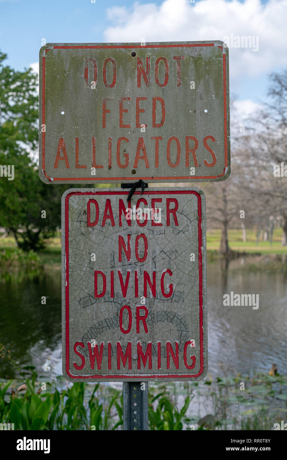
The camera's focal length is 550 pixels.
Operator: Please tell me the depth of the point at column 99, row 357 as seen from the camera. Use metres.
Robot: 1.71 metres
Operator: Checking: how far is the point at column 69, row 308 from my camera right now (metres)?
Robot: 1.72 metres
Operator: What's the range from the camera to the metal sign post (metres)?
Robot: 1.75 metres
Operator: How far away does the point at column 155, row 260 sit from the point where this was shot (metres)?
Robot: 1.72 metres
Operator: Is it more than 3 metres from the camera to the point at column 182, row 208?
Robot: Nope
